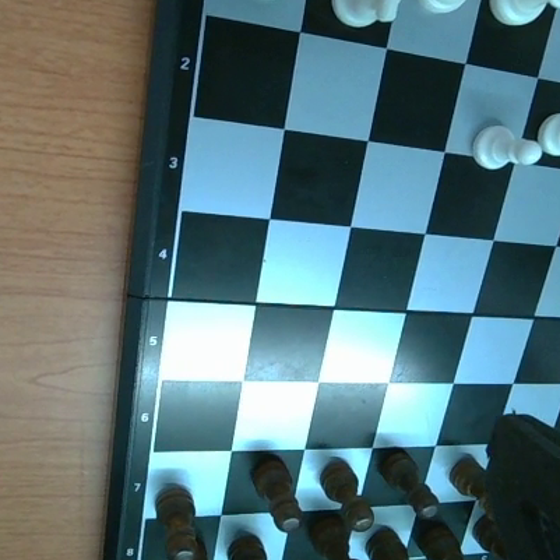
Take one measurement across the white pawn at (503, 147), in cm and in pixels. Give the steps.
Actual span ≈ 2.3 cm
Opposite edges: (474, 147), (539, 147)
Span in the image = 539 − 474 = 65 px
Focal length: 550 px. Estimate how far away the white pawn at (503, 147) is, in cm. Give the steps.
Depth = focal length × actual span ÷ span in the image = 550 × 2.3 ÷ 65 = 19.5 cm
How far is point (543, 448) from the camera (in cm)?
7.7
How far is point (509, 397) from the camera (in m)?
0.24
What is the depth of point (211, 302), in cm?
19.9
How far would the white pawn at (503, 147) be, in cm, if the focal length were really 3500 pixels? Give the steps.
Depth = focal length × actual span ÷ span in the image = 3500 × 2.3 ÷ 65 = 123.8 cm
